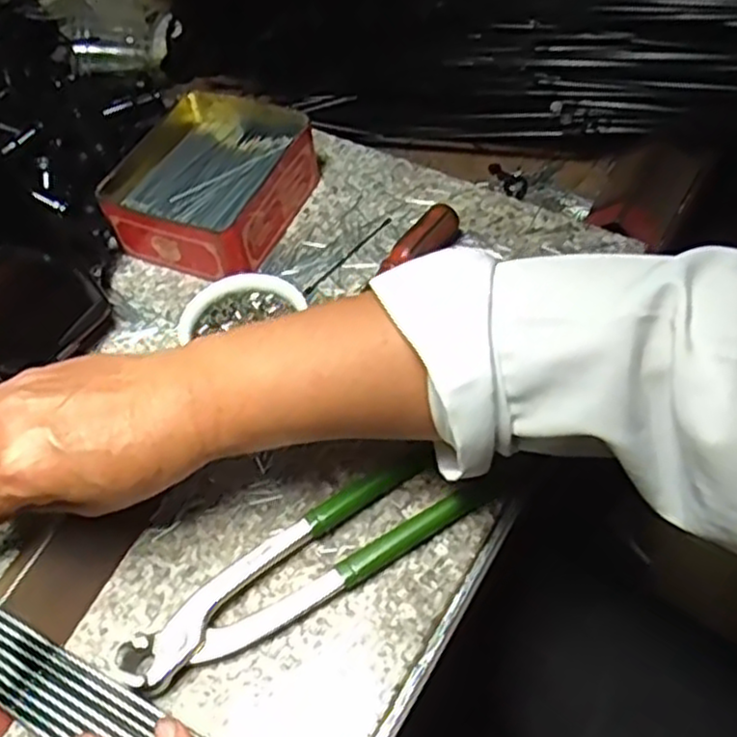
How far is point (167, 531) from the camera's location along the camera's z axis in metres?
0.384

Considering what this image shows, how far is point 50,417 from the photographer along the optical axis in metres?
0.310

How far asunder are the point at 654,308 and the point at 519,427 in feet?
0.232

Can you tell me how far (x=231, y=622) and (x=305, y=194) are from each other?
0.294 metres

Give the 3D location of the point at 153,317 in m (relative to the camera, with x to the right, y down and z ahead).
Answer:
(-0.133, -0.031, 0.472)

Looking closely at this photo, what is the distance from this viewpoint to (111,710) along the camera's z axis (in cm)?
32.1

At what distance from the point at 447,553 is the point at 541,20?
0.401 m

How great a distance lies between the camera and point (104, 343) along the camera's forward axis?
464mm

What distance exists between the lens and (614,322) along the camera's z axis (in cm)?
28.4

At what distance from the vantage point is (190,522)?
1.268 feet

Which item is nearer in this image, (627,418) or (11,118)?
(627,418)

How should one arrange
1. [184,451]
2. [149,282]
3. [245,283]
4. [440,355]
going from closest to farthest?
[440,355], [184,451], [245,283], [149,282]

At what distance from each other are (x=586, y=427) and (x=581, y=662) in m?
0.234

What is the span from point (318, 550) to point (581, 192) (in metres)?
0.328

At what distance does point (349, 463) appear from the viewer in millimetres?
400

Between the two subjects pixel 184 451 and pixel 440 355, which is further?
pixel 184 451

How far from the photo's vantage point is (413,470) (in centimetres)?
39.6

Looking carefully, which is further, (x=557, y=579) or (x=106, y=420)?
(x=557, y=579)

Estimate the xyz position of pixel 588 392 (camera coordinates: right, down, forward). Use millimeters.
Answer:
(84, 9, 289)

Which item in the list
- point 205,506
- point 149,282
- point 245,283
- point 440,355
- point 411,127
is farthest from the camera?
point 411,127

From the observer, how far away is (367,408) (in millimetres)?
318

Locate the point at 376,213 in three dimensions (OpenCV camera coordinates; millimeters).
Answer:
(6, -105, 516)

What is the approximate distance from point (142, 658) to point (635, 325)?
0.252m
